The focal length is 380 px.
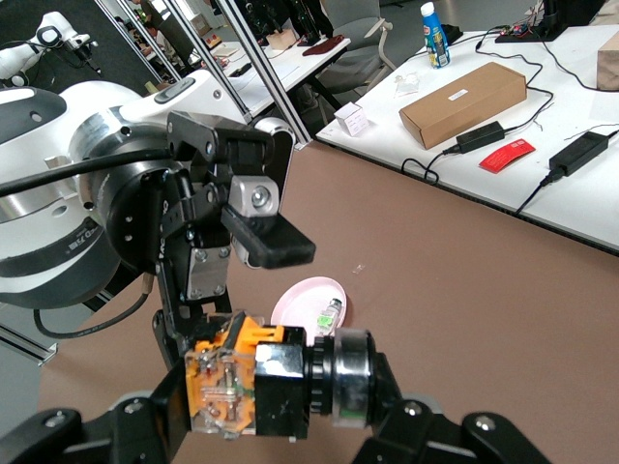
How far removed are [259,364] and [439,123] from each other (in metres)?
0.97

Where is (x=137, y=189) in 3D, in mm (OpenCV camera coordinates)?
(-107, -27, 229)

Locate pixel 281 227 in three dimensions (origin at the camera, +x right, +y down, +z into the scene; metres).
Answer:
(-0.014, -0.003, 0.172)

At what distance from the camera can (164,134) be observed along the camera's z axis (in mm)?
255

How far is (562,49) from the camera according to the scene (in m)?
1.04

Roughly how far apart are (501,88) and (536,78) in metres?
0.16

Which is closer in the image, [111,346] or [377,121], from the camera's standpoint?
[111,346]

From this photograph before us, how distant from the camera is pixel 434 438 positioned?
10.3 cm

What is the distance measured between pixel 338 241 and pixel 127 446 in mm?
860

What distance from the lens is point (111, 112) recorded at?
9.98 inches

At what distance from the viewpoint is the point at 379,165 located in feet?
3.57

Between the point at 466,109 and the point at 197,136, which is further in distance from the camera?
the point at 466,109

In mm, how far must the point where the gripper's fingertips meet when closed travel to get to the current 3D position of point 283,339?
32

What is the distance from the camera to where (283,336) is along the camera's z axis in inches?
5.53

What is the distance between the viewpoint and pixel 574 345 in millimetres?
550

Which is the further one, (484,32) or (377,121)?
(484,32)

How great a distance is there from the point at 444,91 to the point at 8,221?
106.8 cm

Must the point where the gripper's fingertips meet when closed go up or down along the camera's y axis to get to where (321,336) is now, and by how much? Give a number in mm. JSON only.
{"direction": "up", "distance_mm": 20}

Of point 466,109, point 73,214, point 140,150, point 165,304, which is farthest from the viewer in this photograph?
point 466,109

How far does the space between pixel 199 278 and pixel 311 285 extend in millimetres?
629

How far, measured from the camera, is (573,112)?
2.824 ft

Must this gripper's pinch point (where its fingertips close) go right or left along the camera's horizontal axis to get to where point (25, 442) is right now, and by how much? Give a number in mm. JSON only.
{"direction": "left", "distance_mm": 63}

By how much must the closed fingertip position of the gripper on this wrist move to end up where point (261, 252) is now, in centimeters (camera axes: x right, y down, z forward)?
(-1.0, -5.2, -0.7)

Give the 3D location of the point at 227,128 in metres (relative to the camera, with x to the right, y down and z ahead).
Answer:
(-0.041, -0.051, 0.180)

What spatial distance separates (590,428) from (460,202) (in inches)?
19.09

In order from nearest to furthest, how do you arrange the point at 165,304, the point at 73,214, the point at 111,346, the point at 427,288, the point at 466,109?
the point at 165,304 < the point at 73,214 < the point at 427,288 < the point at 466,109 < the point at 111,346

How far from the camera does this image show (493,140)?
91.4 centimetres
